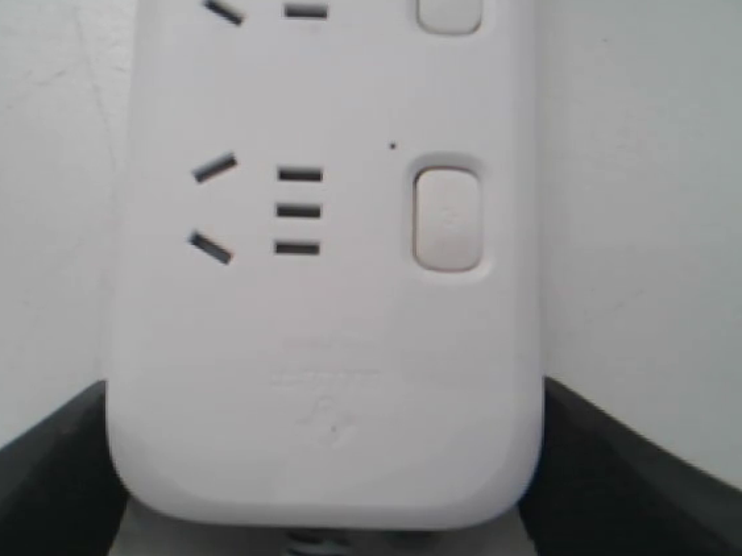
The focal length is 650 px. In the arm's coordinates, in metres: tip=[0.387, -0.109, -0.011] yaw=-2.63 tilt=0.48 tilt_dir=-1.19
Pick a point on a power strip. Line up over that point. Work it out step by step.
Power strip: pixel (327, 322)
Spot straight below the gripper: (326, 451)
Gap right in the image ≈ -0.002 m
Gap up in the image ≈ 0.023 m
Image right, in the arm's axes = (cos(yaw), sin(yaw)) = (cos(-2.63), sin(-2.63)) = (-0.872, -0.490)
Image up, in the arm's axes = (-sin(yaw), cos(yaw)) = (0.490, -0.872)
Move = gap right × image right + gap up × image up = -0.002 × (-0.872, -0.490) + 0.023 × (0.490, -0.872) = (0.013, -0.019) m
New position = tip + move = (0.387, -0.109) + (0.013, -0.019) = (0.400, -0.128) m
Distance to move = √(0.013² + (-0.019)²) = 0.023 m
Lined up to begin with (within 0.02 m)? 0.023 ≥ 0.02, so no
